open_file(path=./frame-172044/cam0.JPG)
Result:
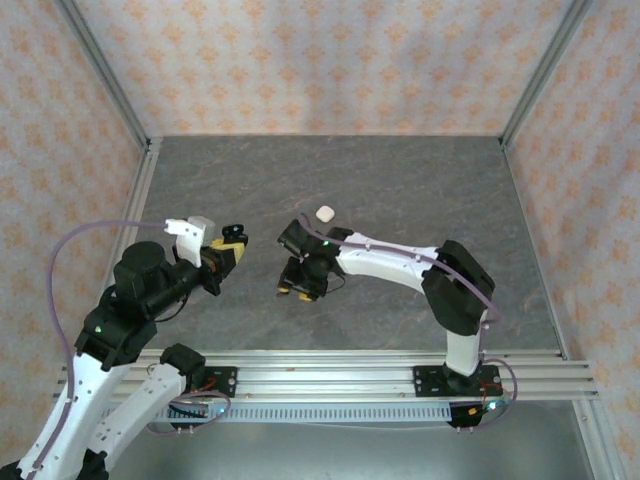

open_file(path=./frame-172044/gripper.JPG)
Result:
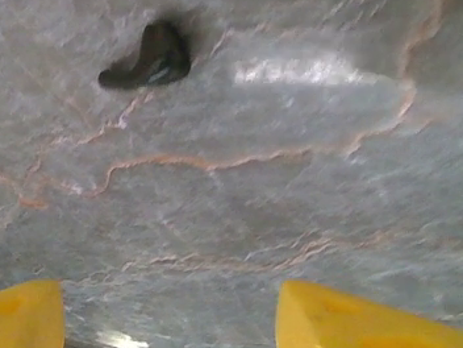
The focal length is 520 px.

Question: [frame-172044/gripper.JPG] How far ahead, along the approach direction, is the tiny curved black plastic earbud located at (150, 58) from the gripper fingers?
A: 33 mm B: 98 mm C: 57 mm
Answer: C

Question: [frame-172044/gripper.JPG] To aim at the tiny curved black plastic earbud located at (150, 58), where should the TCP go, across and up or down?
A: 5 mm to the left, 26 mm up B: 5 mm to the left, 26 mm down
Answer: A

